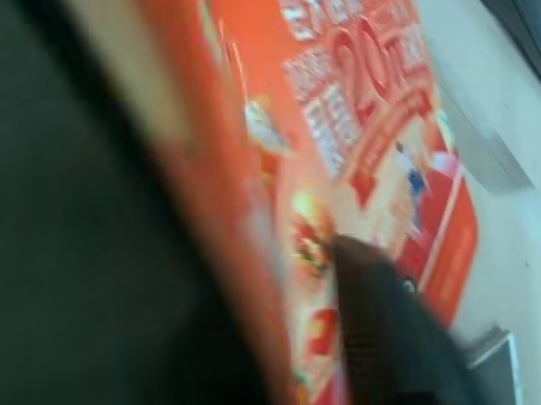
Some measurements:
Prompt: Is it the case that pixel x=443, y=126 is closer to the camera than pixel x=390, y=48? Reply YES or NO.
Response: NO

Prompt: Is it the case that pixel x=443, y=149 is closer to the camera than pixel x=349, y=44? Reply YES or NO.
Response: NO

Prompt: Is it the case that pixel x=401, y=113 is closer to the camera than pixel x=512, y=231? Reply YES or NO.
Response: YES

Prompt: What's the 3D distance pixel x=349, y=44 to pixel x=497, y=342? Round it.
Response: 13 cm

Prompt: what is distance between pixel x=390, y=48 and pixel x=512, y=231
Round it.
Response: 15 cm

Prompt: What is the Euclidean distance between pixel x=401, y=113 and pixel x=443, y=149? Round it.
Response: 4 cm

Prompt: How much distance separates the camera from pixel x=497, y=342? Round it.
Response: 18 cm

